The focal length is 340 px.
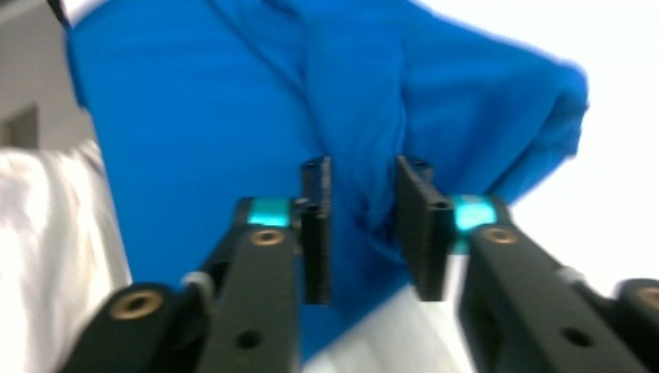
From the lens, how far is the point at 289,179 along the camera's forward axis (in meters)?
0.16

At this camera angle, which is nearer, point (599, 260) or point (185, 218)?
point (599, 260)

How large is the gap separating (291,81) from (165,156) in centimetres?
7.8

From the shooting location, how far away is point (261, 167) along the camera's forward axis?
6.56 inches

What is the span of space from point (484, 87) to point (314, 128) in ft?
0.26

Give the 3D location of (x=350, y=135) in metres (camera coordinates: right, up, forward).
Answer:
(0.010, 0.022, 0.152)

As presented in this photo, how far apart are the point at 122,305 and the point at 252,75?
0.16 m

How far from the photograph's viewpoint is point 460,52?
16.4 centimetres

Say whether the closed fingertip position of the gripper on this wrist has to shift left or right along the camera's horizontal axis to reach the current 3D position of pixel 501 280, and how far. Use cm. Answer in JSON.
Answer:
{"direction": "right", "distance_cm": 2.2}

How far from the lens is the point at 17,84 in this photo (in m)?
1.31

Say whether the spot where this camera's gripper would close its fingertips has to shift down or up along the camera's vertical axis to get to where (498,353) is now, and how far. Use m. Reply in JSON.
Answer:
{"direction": "down", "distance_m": 0.023}

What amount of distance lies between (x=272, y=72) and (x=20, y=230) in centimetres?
21.4

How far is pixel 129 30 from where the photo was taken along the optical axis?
0.22 m

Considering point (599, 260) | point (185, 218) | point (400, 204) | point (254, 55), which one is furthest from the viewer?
point (254, 55)

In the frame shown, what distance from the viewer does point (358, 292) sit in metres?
0.14

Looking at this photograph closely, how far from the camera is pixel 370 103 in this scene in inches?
6.23

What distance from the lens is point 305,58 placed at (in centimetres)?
17.8

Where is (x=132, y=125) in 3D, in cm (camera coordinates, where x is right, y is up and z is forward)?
(-11.3, 3.5, 19.3)

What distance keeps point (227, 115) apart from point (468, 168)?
0.12m

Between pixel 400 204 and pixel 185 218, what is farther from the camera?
pixel 185 218

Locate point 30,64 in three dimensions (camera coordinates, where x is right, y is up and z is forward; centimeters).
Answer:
(-121.0, 49.3, 136.1)

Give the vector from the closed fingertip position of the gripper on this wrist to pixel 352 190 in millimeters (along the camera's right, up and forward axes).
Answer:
(1, 5, 27)

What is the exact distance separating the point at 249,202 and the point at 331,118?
0.08 meters

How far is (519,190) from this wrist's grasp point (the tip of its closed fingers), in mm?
67

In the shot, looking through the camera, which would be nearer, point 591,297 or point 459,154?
point 591,297

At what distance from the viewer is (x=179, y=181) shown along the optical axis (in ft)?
0.56

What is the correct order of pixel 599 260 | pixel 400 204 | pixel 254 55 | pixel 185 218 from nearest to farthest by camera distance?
1. pixel 400 204
2. pixel 599 260
3. pixel 185 218
4. pixel 254 55
